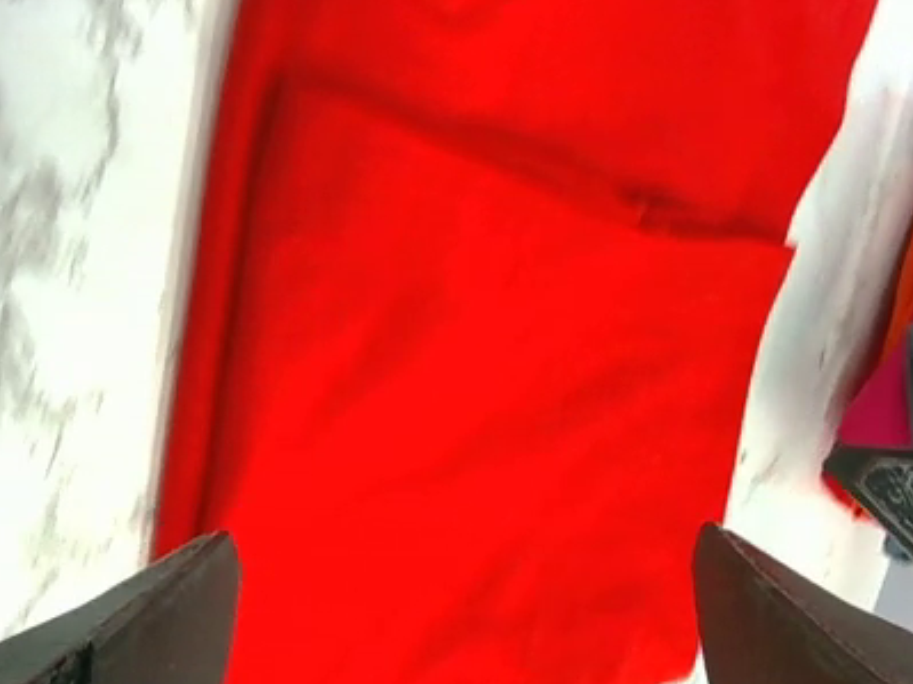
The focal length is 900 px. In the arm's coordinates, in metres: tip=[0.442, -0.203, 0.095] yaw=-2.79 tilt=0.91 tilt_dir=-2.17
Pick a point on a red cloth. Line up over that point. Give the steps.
Red cloth: at (532, 115)
Where the gripper would land: (221, 433)
Error right in the picture ~ 0.095 m
Error up in the picture ~ 0.062 m
Picture right, in the arm's axes = (cos(yaw), sin(yaw)) = (cos(-2.79), sin(-2.79)) = (-0.939, -0.344)
Picture up, in the arm's axes = (-sin(yaw), cos(yaw)) = (0.344, -0.939)
Move = error right * picture right + error up * picture up = 0.095 * (-0.939, -0.344) + 0.062 * (0.344, -0.939) = (-0.068, -0.091) m
Goal = tip + move = (0.442, -0.203) + (-0.068, -0.091) = (0.374, -0.294) m
Distance to move = sqrt((-0.068)**2 + (-0.091)**2) = 0.114 m
Lined up before the move (within 0.02 m)? 0.114 >= 0.02, so no
